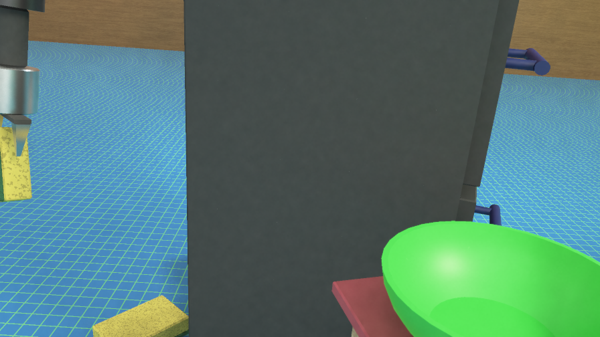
(1) If I'm looking through this camera, how far away is point [165, 317]? [mm]
Solution: Point [165, 317] sits 650 millimetres from the camera.
(2) Please tell me the depth of point [180, 317] as seen from the camera. [mm]
Solution: Point [180, 317] is at a depth of 652 millimetres.
(3) Find the distance between point [461, 2] and the camera. [mm]
Solution: Measured from the camera, point [461, 2] is 293 millimetres away.
